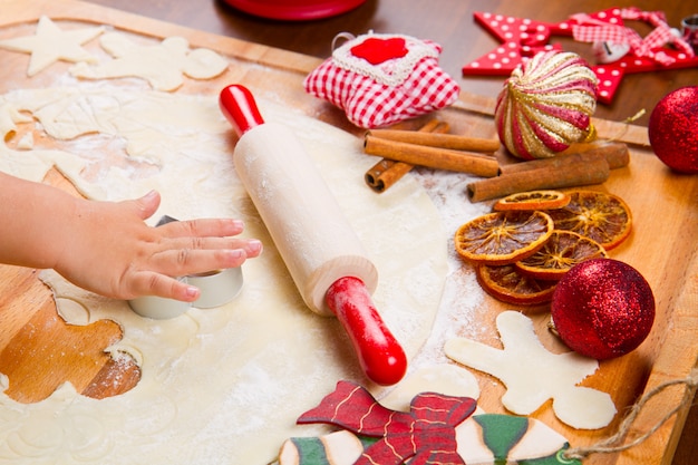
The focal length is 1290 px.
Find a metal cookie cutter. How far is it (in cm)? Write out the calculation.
Location: (205, 282)
Opposite edges: (132, 309), (242, 278)
Span in pixels = √((242 - 132)² + (309 - 278)²) = 114 px
True span ≈ 6.3 cm
Distance = focal length · true span / span in pixels = 1290 · 6.3 / 114 = 71.3 cm
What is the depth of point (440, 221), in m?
0.77
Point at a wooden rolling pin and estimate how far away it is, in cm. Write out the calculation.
Location: (312, 234)
Opposite edges: (228, 87), (397, 381)
Span in pixels = √((397 - 228)² + (381 - 87)²) = 339 px
True span ≈ 18.6 cm
Distance = focal length · true span / span in pixels = 1290 · 18.6 / 339 = 70.8 cm
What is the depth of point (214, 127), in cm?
83.0
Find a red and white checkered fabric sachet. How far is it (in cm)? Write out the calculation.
Location: (384, 81)
Opposite edges: (303, 81), (456, 83)
Span in pixels = √((456 - 303)² + (83 - 81)²) = 153 px
True span ≈ 9.7 cm
Distance = focal length · true span / span in pixels = 1290 · 9.7 / 153 = 81.8 cm
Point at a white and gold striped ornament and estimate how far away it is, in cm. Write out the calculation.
Location: (546, 105)
Opposite edges: (511, 152), (582, 58)
Span in pixels = √((582 - 511)² + (152 - 58)²) = 118 px
True span ≈ 7.1 cm
Distance = focal length · true span / span in pixels = 1290 · 7.1 / 118 = 77.6 cm
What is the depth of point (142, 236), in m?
0.70
